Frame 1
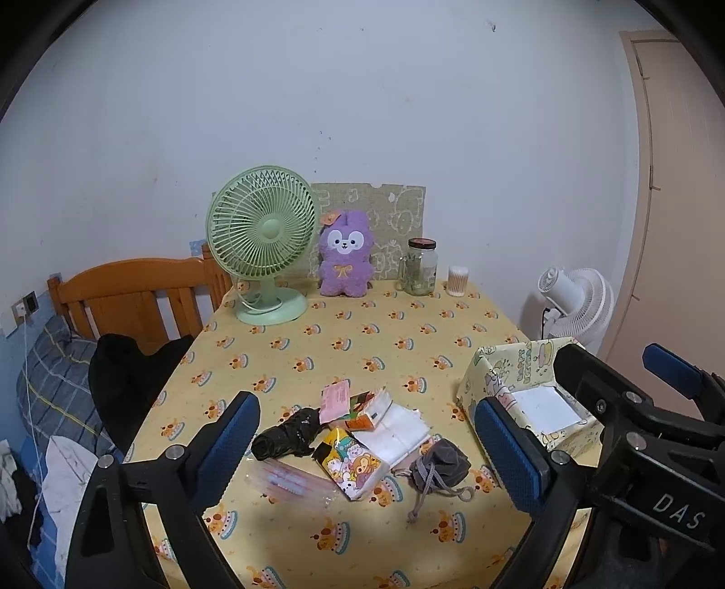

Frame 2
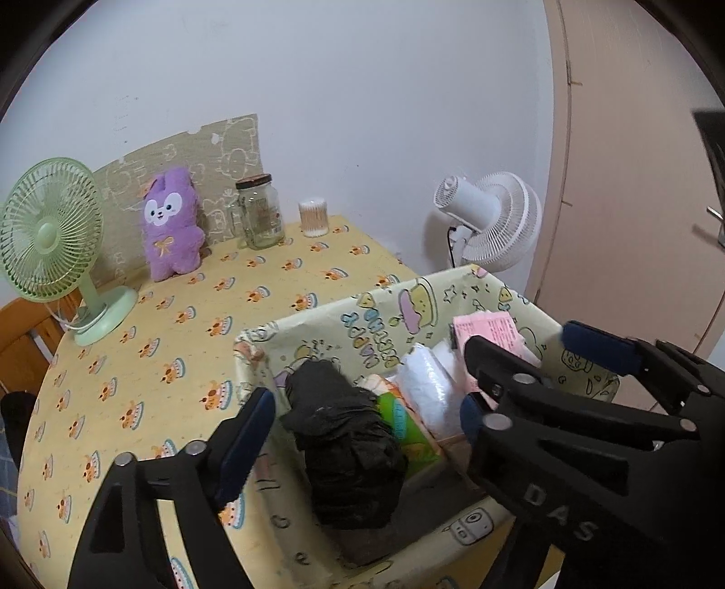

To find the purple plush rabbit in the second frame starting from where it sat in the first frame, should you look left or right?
Left

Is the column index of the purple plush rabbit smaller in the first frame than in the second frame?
No

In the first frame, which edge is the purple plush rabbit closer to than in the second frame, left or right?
Right

